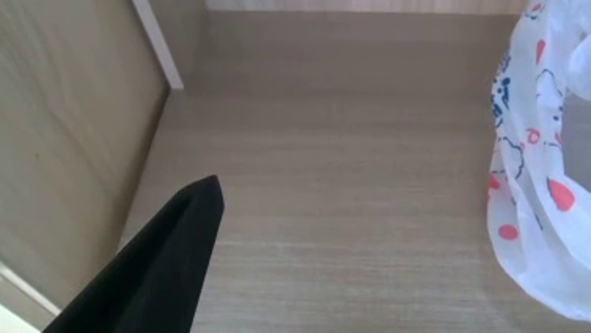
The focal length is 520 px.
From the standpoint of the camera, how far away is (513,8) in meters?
0.575

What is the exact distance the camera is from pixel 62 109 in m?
0.402

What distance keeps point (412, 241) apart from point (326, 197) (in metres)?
0.088

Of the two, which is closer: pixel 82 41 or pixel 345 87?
pixel 82 41

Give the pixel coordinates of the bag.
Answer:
(571, 156)

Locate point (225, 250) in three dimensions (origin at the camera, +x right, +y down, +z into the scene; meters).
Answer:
(-0.059, 0.072, 0.437)

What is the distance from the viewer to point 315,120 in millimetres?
519

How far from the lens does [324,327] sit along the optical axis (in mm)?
385

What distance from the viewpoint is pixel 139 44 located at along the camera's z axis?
0.504 m

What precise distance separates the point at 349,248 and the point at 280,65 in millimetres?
238

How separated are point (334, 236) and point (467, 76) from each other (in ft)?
0.791

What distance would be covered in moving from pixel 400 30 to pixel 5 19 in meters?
0.390

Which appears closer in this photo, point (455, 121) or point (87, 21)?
point (87, 21)

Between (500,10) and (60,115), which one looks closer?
(60,115)

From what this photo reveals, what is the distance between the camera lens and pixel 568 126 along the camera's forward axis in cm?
47.4

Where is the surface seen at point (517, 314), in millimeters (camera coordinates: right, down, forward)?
(174, 117, 375)

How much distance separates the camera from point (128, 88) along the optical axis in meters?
0.489

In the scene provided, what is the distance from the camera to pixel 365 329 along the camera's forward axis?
0.380 meters
